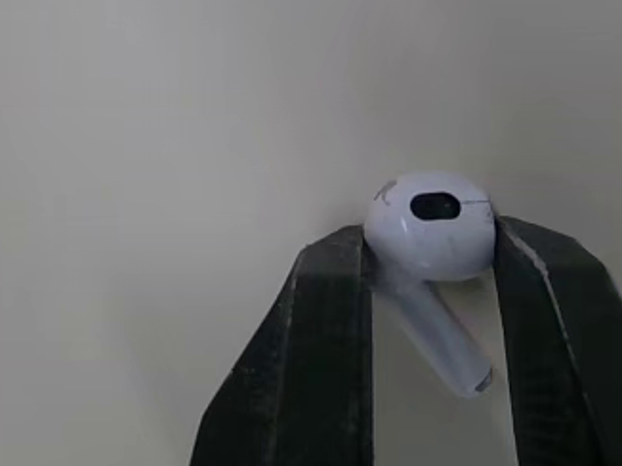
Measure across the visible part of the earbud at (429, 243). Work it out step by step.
True span: about 2.5 cm
Opposite edges: (426, 359), (431, 171)
Span in pixels = sqrt((431 - 426)^2 + (359 - 171)^2) = 188 px
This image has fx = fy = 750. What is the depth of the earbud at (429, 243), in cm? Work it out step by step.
Distance from the camera = focal length * true span / span in pixels = 750 * 2.5 / 188 = 10.0 cm
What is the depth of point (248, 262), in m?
0.104
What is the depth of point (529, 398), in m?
0.078
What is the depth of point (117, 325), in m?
0.103
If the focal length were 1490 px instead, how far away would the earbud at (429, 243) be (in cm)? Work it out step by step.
Distance from the camera = focal length * true span / span in pixels = 1490 * 2.5 / 188 = 19.8 cm
